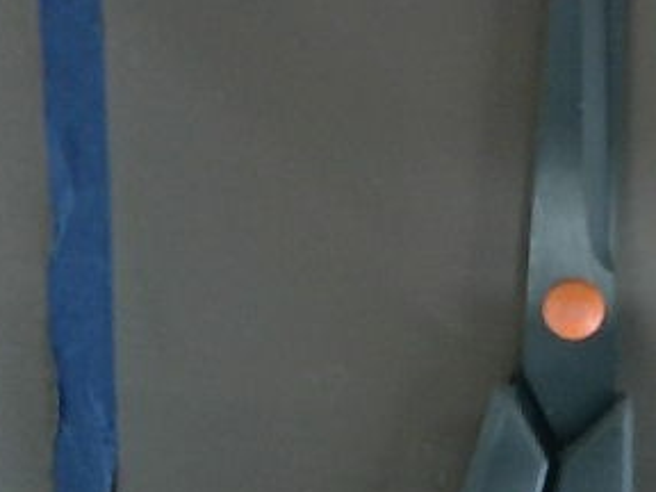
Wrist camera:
### Estimate the camera's range to point [495, 158]. Use inches.
6.8 inches

### Point [228, 42] is how far from the camera? Use inches.
6.8 inches

### What's the depth of point [64, 178] in this frame? Use inches.
7.1 inches

### Estimate the distance that separates point [99, 160] and point [228, 42]. Use inches.
1.1 inches

### Depth to point [33, 76], please. Use inches.
6.9 inches

